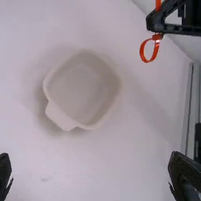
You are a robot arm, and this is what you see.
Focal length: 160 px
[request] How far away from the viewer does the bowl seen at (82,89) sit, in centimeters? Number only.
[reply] 37.9
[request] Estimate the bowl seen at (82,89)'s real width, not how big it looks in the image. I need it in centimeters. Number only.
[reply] 14.4
